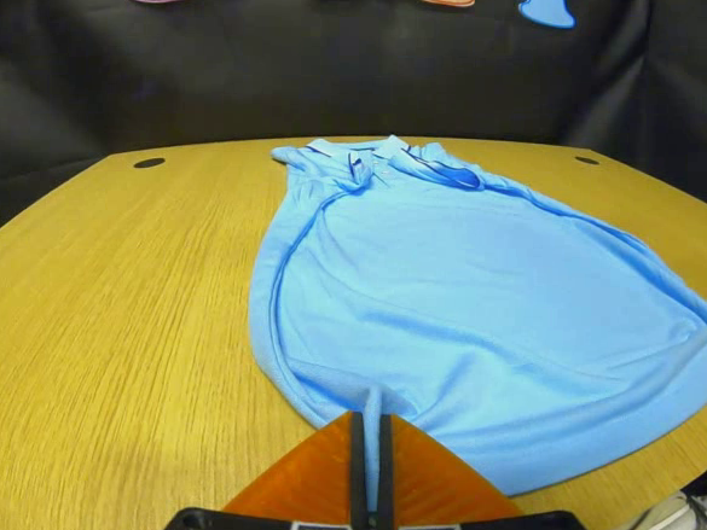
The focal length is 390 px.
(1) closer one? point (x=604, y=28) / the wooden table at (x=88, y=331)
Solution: the wooden table at (x=88, y=331)
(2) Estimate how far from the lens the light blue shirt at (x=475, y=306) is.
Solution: about 22.8 centimeters
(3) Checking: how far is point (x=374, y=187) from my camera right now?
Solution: about 41.5 centimeters
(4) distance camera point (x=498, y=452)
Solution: about 13.2 centimeters
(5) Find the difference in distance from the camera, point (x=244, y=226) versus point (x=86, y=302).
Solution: about 11.0 centimeters
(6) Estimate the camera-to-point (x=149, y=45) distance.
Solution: about 52.5 centimeters
